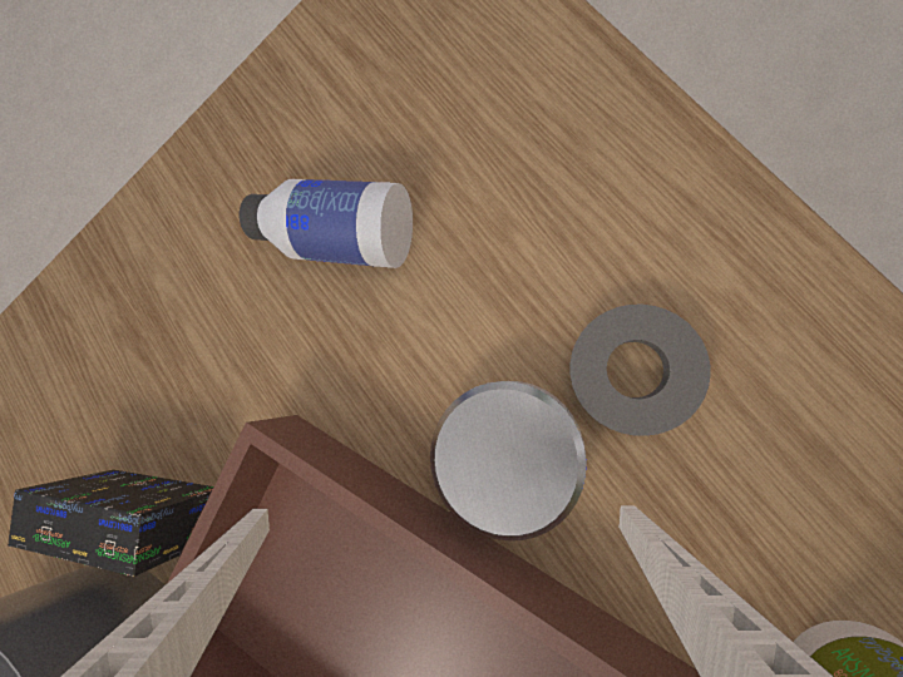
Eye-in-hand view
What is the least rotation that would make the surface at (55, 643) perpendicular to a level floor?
0°

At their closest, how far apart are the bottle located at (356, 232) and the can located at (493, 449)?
0.09 m

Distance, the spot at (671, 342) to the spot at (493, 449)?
0.11 m

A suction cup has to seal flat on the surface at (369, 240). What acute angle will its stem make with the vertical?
36°

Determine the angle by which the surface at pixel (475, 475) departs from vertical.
90°

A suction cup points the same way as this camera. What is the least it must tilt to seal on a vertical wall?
75°

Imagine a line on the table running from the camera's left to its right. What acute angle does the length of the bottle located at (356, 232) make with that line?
8°

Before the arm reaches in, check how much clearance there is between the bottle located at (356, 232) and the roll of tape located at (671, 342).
0.12 m

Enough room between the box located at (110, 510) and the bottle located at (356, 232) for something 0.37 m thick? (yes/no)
no

